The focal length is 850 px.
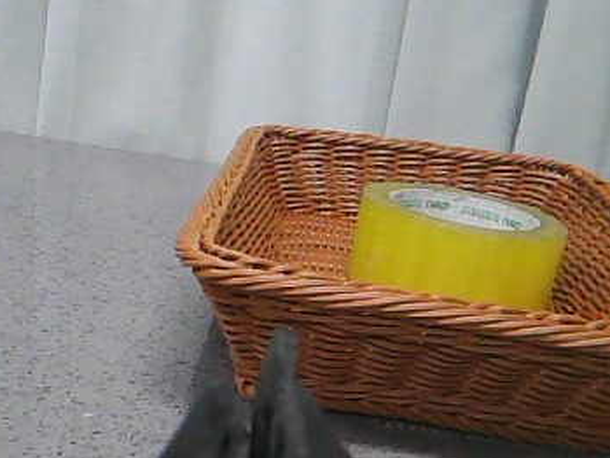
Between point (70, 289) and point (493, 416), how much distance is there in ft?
0.742

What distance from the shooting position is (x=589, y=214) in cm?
55.4

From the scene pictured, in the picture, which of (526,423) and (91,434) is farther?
(526,423)

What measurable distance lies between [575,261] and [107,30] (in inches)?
17.91

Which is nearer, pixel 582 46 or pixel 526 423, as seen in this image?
pixel 526 423

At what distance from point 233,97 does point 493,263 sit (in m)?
0.408

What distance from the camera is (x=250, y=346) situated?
0.339 meters

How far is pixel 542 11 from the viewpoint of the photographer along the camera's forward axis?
753mm

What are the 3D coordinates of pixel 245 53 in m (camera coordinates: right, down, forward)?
(-0.053, -0.156, 0.764)

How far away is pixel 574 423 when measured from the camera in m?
0.347

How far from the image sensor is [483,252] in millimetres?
424

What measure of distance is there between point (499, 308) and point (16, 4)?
591 mm

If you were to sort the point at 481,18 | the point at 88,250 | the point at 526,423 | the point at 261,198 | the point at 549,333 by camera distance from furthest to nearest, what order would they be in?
the point at 481,18 → the point at 261,198 → the point at 88,250 → the point at 526,423 → the point at 549,333

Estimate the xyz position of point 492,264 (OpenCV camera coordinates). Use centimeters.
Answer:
(9.2, 1.8, 42.6)

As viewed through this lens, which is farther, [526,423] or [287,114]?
[287,114]

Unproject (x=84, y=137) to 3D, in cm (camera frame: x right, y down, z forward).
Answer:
(-20.5, -8.5, 79.0)

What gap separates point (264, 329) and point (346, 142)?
316mm

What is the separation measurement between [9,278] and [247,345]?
0.175 meters

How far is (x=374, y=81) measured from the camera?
767 mm

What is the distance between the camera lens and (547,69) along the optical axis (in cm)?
75.6

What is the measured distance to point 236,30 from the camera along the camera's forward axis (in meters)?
0.758

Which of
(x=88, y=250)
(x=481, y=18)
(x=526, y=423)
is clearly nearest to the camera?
(x=526, y=423)

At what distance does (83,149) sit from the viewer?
30.32 inches
